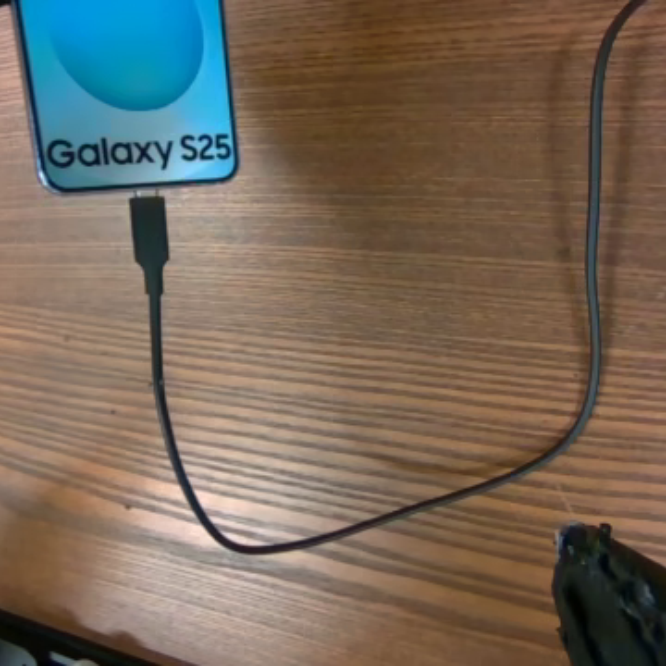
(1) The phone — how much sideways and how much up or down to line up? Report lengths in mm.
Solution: 48 mm left, then 72 mm up.
